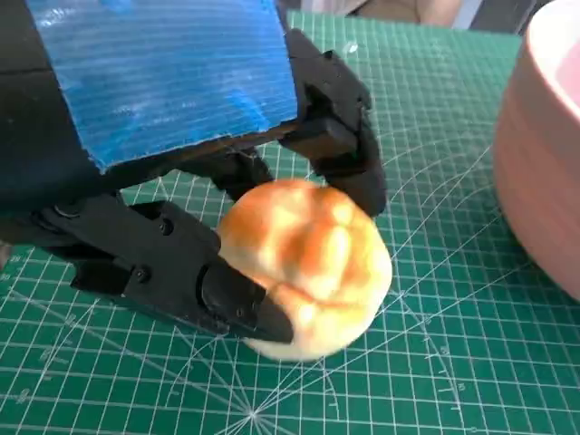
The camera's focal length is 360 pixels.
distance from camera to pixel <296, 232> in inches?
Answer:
4.6
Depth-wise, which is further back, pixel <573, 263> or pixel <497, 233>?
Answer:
pixel <497, 233>
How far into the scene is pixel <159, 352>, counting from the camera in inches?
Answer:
5.9
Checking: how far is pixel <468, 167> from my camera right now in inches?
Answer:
9.2
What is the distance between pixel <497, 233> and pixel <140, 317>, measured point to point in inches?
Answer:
7.6
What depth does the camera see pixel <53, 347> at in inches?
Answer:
5.8
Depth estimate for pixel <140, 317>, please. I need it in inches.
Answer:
6.2
